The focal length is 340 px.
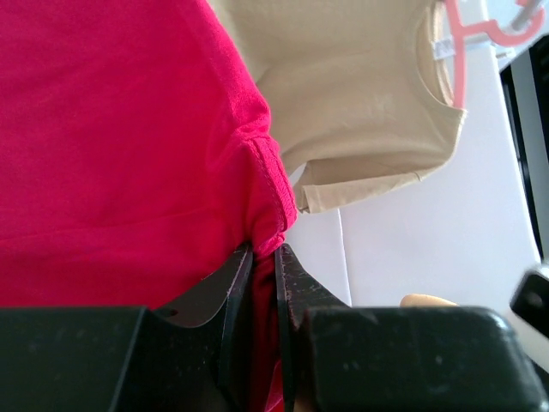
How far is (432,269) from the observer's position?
29.17 inches

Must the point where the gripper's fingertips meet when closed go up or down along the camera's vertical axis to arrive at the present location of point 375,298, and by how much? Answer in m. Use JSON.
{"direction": "down", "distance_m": 0.186}

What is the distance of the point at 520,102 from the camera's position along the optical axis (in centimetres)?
319.9

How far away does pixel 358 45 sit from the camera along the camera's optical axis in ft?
1.904

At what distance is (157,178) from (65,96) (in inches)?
2.56

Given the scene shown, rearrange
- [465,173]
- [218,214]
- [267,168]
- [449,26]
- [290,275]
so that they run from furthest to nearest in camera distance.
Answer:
[465,173] > [449,26] > [218,214] > [267,168] > [290,275]

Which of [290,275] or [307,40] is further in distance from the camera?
[307,40]

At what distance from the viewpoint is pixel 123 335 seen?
32 millimetres

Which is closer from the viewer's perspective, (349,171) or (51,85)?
(51,85)

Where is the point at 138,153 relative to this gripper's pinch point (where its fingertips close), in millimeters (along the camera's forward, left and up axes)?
(9, 60, 44)

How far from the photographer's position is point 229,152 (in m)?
0.127

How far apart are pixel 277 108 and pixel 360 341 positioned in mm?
633

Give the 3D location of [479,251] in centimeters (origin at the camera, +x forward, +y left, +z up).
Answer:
(71.5, -43.4, -8.6)

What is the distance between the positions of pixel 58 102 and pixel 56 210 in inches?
2.13

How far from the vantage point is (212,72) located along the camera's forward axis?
0.142 metres

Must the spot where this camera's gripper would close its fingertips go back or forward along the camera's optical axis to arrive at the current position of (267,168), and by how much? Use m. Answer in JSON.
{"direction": "back", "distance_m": 0.029}

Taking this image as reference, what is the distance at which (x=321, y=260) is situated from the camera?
80.3 cm

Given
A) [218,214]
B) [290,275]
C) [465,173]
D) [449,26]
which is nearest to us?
[290,275]

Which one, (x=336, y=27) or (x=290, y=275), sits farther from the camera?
(x=336, y=27)

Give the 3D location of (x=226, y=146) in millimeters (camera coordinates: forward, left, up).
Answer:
(129, 19, 25)

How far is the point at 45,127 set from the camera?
6.52 inches

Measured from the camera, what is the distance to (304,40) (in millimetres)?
598

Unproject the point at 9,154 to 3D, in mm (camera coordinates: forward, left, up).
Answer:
(166, 134, 28)

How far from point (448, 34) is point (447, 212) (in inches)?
13.98

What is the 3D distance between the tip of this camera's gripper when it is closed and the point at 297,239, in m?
0.670

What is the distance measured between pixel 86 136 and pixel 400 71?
21.27 inches

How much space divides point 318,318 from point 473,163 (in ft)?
2.630
